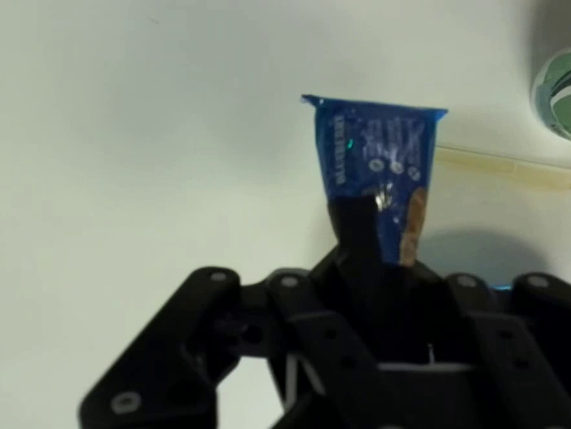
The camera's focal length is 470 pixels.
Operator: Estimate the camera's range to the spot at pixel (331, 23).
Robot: 11.8 in
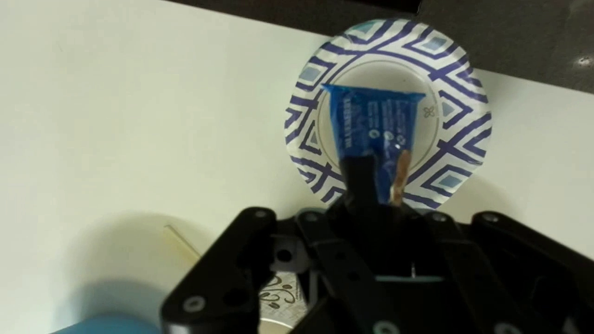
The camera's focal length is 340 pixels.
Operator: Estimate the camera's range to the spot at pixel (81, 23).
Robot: 11.1 in
